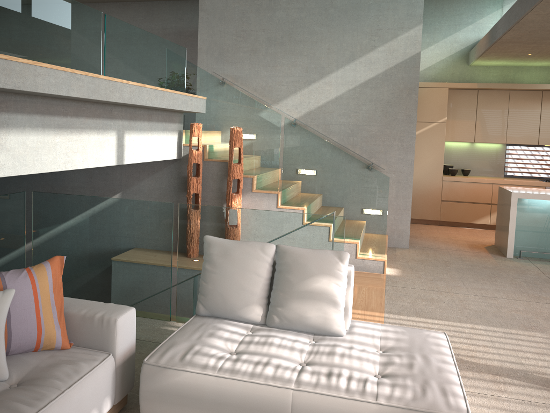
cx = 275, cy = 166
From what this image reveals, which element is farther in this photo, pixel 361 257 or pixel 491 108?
pixel 491 108

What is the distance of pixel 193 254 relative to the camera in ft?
12.5

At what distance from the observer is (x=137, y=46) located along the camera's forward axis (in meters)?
4.63

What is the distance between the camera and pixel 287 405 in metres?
2.21

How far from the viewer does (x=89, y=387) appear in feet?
7.43

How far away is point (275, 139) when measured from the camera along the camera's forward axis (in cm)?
576

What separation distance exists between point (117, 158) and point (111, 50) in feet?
3.32

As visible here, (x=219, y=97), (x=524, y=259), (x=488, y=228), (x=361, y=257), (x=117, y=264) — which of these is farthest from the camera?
(x=488, y=228)

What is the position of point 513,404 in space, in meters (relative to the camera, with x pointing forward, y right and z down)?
(2.86, 1.44, 1.43)

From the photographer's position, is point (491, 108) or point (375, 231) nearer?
point (375, 231)

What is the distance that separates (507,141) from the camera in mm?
8446

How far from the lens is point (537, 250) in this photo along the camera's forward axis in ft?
21.4

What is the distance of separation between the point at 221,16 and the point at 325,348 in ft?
18.9

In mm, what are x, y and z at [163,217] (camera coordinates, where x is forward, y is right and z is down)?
(3844, -907, 412)

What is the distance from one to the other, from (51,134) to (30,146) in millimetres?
235

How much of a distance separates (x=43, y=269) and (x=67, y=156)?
1546 millimetres

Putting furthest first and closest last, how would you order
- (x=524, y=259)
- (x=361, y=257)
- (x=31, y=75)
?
(x=524, y=259)
(x=361, y=257)
(x=31, y=75)

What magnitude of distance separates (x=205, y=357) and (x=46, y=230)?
237cm

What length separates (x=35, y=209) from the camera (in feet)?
13.6

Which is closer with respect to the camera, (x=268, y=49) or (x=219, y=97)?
(x=219, y=97)

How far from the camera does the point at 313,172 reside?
5.68 metres

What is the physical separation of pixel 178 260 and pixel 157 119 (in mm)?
2009

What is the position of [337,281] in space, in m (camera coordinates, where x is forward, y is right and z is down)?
(2.83, 0.37, 0.68)
